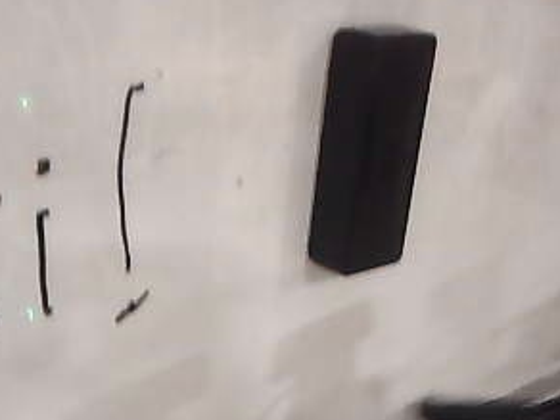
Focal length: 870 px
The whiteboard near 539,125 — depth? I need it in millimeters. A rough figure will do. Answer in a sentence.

In camera coordinates, the whiteboard near 539,125 has a depth of 571 mm.

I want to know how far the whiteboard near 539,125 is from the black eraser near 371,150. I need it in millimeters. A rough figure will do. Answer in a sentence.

The whiteboard near 539,125 and the black eraser near 371,150 sit about 182 mm from each other.

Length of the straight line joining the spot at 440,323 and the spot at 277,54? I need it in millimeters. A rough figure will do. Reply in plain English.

Straight-line distance, the spot at 440,323 to the spot at 277,54: 245 mm.

